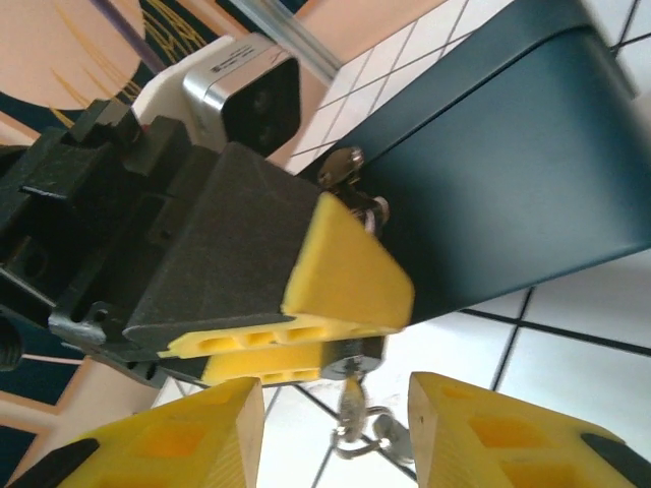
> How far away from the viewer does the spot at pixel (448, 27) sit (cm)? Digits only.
47.3
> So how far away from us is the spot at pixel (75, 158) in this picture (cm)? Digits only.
9.4
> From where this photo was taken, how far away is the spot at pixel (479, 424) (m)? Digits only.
0.069
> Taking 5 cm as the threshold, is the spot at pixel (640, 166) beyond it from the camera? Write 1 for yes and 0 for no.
1
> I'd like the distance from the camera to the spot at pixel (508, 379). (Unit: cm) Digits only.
20.9
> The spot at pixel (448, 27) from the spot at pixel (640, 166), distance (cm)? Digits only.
46.4
